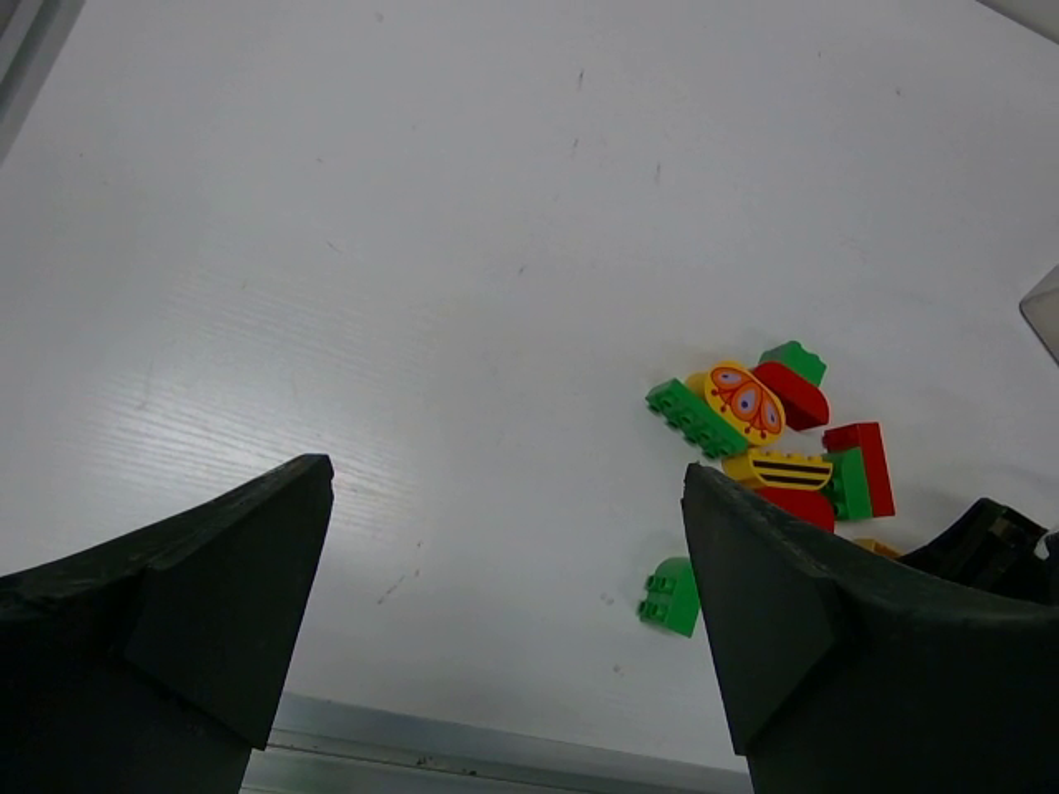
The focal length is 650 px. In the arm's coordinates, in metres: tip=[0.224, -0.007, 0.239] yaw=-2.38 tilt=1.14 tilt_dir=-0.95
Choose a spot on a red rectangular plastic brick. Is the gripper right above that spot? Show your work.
Red rectangular plastic brick: at (866, 434)
Going straight down, the gripper lands at: (398, 525)
Error right in the picture ≈ 0.300 m
Error up in the picture ≈ 0.066 m
Picture right, in the arm's axes = (cos(yaw), sin(yaw)) = (cos(-2.38), sin(-2.38)) = (-0.724, -0.690)
Picture up, in the arm's axes = (-sin(yaw), cos(yaw)) = (0.690, -0.724)
Move = error right × picture right + error up × picture up = 0.300 × (-0.724, -0.690) + 0.066 × (0.690, -0.724) = (-0.172, -0.255) m
New position = tip + move = (0.224, -0.007) + (-0.172, -0.255) = (0.052, -0.262) m
Distance to move = √((-0.172)² + (-0.255)²) = 0.308 m
Lined up (within 0.02 m)? 0.308 ≥ 0.02, so no
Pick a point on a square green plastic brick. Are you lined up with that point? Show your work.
Square green plastic brick: at (848, 495)
Going straight down, the gripper lands at: (398, 525)
Error right in the picture ≈ 0.282 m
Error up in the picture ≈ 0.024 m
Picture right, in the arm's axes = (cos(yaw), sin(yaw)) = (cos(-2.38), sin(-2.38)) = (-0.724, -0.690)
Picture up, in the arm's axes = (-sin(yaw), cos(yaw)) = (0.690, -0.724)
Move = error right × picture right + error up × picture up = 0.282 × (-0.724, -0.690) + 0.024 × (0.690, -0.724) = (-0.188, -0.212) m
New position = tip + move = (0.224, -0.007) + (-0.188, -0.212) = (0.036, -0.219) m
Distance to move = √((-0.188)² + (-0.212)²) = 0.283 m
Lined up (within 0.02 m)? 0.283 ≥ 0.02, so no
